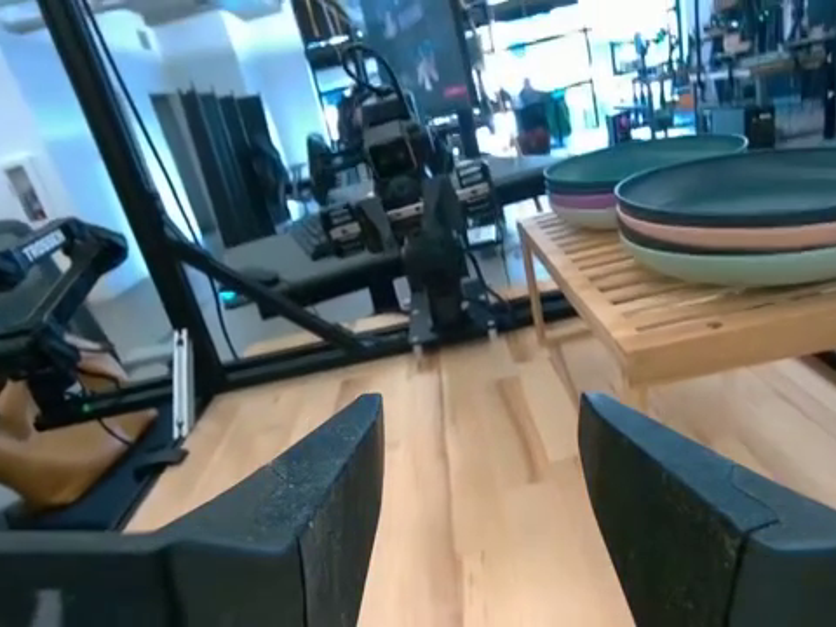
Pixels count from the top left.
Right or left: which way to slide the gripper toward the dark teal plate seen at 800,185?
right
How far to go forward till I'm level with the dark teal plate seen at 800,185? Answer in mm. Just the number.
352
